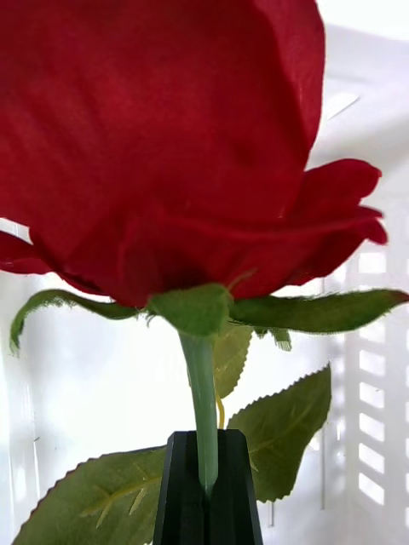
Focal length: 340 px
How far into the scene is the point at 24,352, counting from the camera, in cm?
20.0 centimeters

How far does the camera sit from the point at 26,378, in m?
0.201 meters

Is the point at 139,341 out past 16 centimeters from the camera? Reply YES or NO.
YES

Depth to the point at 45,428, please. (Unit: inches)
8.1 inches

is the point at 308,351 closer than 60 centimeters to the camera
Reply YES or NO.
YES

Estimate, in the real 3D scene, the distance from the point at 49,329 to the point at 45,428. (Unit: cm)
6.2 centimeters

